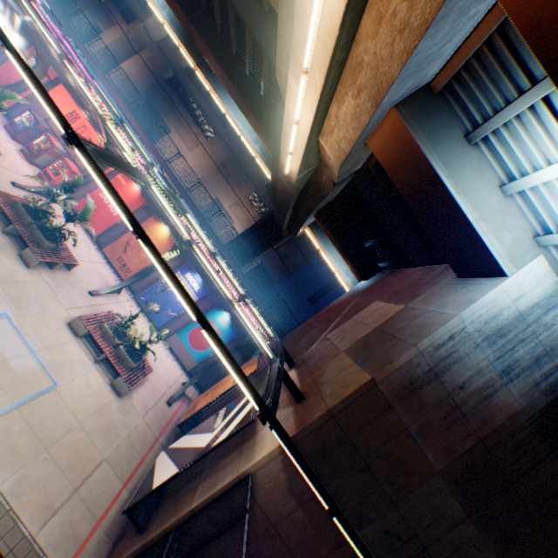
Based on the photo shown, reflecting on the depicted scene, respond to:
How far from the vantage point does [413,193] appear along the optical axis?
934cm

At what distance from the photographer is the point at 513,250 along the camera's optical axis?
8000 millimetres

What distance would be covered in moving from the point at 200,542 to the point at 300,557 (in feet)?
10.4

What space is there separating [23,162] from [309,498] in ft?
76.5

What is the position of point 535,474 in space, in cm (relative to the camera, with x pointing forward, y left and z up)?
(790, -727, -554)

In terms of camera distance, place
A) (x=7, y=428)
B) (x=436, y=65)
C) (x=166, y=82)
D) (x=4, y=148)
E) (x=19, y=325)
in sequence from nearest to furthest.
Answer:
(x=436, y=65)
(x=7, y=428)
(x=19, y=325)
(x=4, y=148)
(x=166, y=82)

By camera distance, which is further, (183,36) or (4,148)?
(183,36)

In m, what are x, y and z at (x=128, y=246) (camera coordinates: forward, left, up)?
(19.05, 10.27, 2.23)

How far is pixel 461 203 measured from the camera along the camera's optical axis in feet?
26.1

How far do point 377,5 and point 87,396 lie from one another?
572 inches

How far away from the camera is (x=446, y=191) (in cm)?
802

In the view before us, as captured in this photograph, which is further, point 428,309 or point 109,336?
point 109,336

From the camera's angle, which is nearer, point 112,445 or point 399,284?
point 112,445

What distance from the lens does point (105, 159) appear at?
22.9 feet

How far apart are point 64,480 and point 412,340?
10.9 meters

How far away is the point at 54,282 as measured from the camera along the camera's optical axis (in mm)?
13039

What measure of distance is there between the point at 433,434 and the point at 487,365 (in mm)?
2467

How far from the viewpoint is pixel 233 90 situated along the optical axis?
63.9 feet

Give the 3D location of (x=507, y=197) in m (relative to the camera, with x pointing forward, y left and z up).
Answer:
(8.01, -6.57, 2.34)

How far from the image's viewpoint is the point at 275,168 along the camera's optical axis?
61.9 ft

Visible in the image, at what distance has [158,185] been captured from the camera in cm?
949

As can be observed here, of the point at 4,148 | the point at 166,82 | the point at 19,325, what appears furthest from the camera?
the point at 166,82

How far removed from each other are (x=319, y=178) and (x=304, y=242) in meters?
25.3
